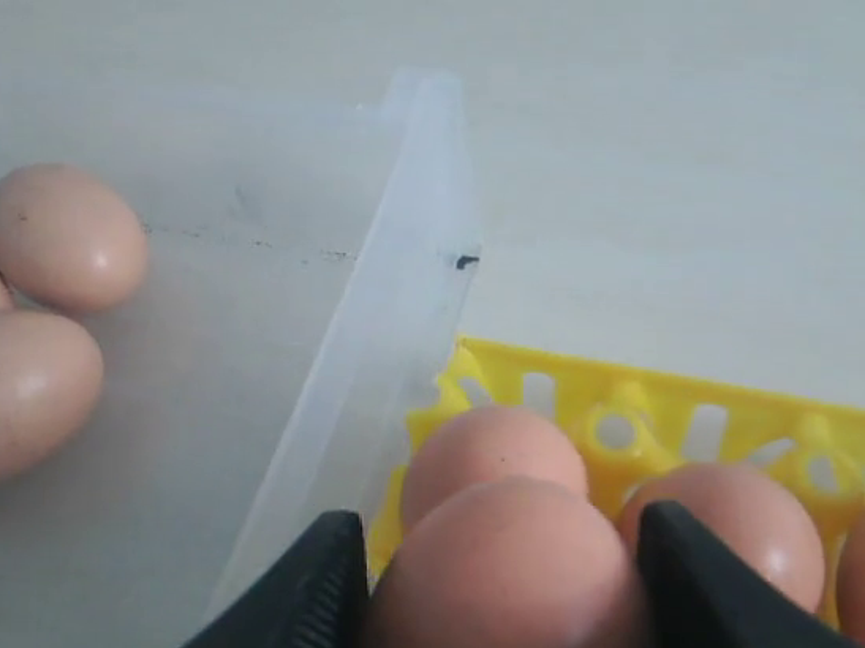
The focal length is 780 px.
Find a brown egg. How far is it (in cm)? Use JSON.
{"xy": [508, 639], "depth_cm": 9.0}
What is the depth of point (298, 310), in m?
0.264
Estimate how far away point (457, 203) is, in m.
0.289
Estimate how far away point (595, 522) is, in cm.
10.5
